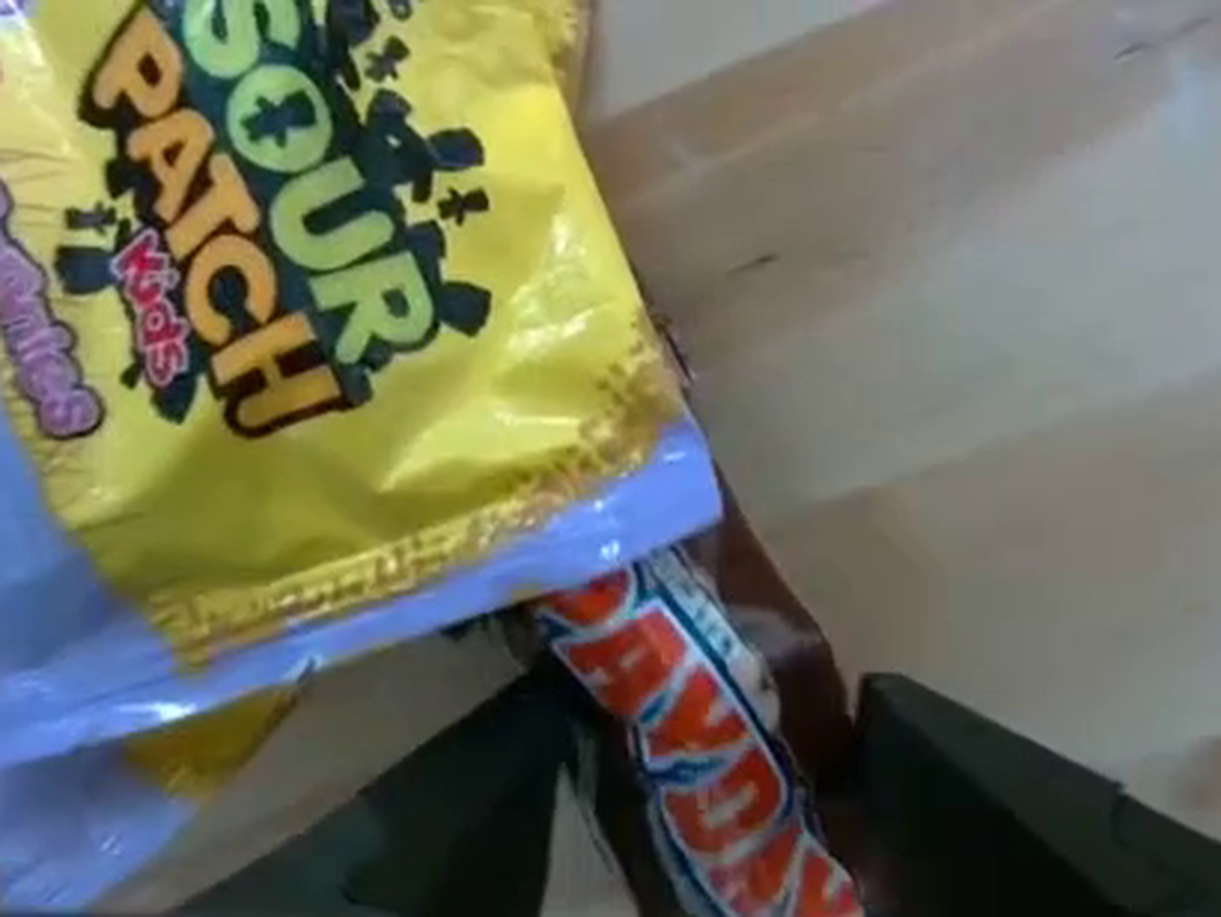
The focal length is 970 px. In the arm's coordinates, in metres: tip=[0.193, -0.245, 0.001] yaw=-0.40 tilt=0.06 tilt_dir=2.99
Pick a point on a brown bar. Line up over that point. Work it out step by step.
Brown bar: at (710, 781)
Spot straight below the gripper: (710, 712)
Gap right in the picture ≈ -0.001 m
Gap up in the picture ≈ 0.002 m
Picture right, in the arm's axes = (cos(yaw), sin(yaw)) = (cos(-0.40), sin(-0.40)) = (0.921, -0.389)
Picture up, in the arm's axes = (-sin(yaw), cos(yaw)) = (0.389, 0.921)
Move = gap right · picture right + gap up · picture up = -0.001 · (0.921, -0.389) + 0.002 · (0.389, 0.921) = (0.000, 0.002) m
Goal = tip + move = (0.193, -0.245) + (0.000, 0.002) = (0.193, -0.243) m
Length of the move = √(0.000² + 0.002²) = 0.002 m
Lined up before the move (within 0.02 m)? 0.002 < 0.02, so yes
